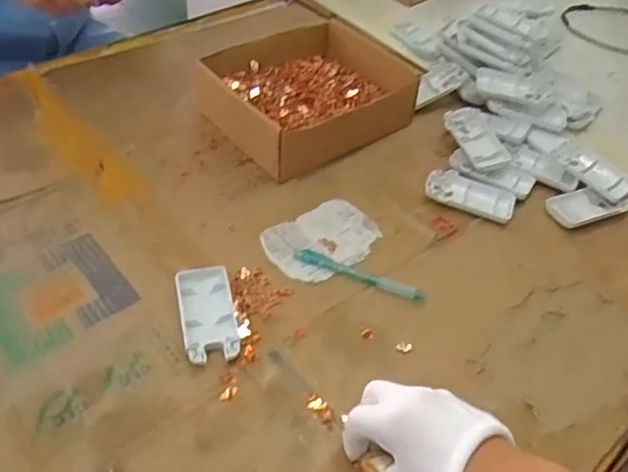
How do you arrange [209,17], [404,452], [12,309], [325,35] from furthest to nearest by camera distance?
[209,17] → [325,35] → [12,309] → [404,452]

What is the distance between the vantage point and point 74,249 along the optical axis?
0.555 m

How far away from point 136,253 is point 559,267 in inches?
16.31

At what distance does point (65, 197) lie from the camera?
0.603 m

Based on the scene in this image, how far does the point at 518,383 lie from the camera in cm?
50.1

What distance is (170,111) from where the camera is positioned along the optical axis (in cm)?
71.1

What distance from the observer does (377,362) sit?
1.638 ft

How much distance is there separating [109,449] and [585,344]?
1.356 feet

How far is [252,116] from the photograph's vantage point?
61.5 cm

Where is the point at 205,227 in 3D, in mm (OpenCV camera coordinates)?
(-108, -8, 588)

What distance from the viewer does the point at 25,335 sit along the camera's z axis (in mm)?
486

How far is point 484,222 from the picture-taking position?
0.626m

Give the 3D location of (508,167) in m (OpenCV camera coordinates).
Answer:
(0.222, -0.079, 0.678)

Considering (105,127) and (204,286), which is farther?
(105,127)

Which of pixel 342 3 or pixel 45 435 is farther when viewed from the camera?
pixel 342 3

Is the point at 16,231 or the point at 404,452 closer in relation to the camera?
the point at 404,452

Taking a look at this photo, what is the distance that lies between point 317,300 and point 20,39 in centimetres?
68.5

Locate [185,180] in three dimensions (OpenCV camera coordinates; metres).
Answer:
(-0.137, -0.060, 0.632)

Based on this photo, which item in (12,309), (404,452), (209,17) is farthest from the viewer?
(209,17)

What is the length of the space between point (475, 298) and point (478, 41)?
37.1 cm

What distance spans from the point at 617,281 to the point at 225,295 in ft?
1.269

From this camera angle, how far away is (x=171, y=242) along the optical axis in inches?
22.37

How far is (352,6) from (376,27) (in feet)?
0.205
